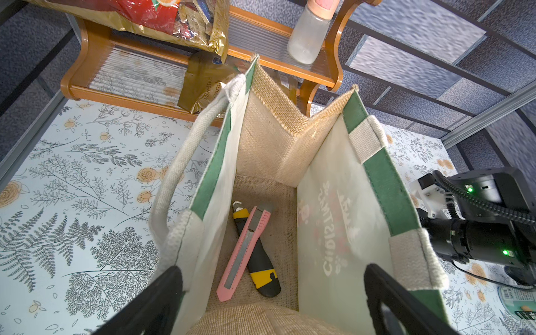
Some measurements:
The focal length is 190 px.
[INFO] the black-and-yellow knife L/R of the fingertips: left
[INFO] the black-and-yellow knife offset from the fingertips along pointing direction: 13.0 centimetres
[INFO] the black-and-yellow knife up/down offset (gripper frame): down: 18.6 centimetres
